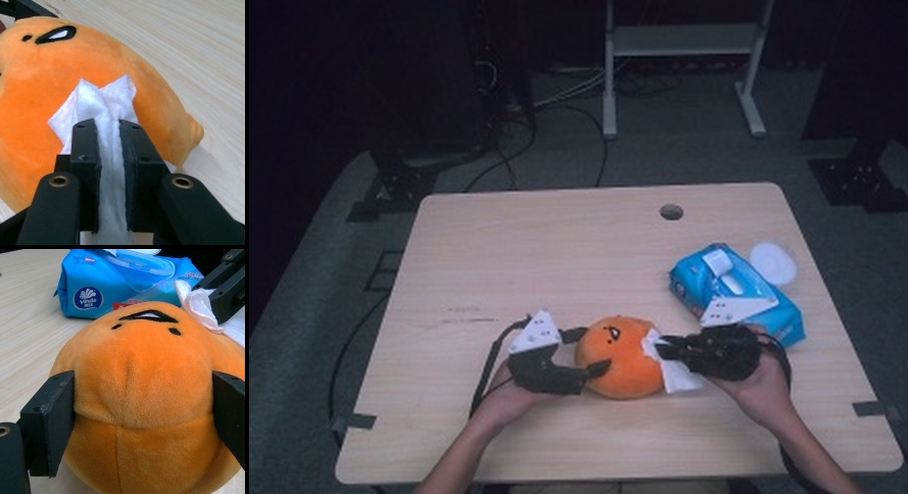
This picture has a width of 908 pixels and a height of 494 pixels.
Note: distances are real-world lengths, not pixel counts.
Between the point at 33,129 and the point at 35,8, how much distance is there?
11.1 cm

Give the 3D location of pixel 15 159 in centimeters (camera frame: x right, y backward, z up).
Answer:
(-4.6, -10.4, -1.6)

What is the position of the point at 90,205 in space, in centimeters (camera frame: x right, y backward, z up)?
(-0.9, -7.5, -2.5)

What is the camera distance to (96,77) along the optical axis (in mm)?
125

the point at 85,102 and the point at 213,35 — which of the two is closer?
the point at 85,102

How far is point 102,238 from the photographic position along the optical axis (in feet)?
0.263

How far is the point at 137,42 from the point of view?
0.295m

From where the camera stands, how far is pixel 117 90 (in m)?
0.117

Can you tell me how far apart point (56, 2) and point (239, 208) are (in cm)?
34.8

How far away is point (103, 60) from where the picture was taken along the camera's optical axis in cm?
13.0

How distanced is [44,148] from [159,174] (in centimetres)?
5.3

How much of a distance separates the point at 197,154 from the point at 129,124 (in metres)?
0.120

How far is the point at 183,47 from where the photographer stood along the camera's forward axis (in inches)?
11.26

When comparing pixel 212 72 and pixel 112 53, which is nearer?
pixel 112 53

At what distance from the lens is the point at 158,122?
128 millimetres

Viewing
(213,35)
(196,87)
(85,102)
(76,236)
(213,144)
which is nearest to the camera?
(76,236)

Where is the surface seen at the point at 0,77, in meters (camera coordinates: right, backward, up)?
(-0.071, -0.140, 0.026)

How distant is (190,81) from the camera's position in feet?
0.829

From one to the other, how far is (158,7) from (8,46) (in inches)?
9.73

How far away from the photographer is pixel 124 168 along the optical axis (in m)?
0.087

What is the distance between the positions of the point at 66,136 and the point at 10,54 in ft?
0.257

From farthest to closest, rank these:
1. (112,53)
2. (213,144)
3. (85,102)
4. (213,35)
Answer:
(213,35)
(213,144)
(112,53)
(85,102)

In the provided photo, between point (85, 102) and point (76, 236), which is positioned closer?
point (76, 236)
